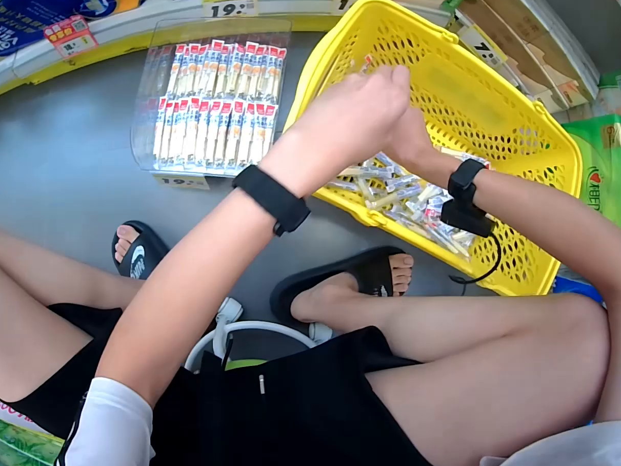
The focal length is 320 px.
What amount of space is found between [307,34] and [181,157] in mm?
316

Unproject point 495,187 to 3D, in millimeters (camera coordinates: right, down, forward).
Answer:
(191, -49, 284)

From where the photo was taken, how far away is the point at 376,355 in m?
0.34

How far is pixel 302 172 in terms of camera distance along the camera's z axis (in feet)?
0.78

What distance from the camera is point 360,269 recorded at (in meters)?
0.57

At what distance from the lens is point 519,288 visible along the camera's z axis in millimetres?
433

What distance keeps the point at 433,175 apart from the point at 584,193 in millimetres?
351

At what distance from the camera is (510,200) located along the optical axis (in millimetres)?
271

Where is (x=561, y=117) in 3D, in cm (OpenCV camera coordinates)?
(61.0, -28.6, 54.4)

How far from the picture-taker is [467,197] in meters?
0.31

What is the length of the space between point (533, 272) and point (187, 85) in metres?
0.70

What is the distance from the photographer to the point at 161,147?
0.53 meters

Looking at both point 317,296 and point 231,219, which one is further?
point 317,296

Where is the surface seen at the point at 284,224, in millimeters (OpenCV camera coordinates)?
(-19, -6, 236)

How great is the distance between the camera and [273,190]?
0.23 metres

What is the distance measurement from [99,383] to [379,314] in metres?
0.33

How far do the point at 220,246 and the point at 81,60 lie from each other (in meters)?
0.70

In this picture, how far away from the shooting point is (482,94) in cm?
43.0

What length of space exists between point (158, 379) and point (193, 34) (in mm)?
628
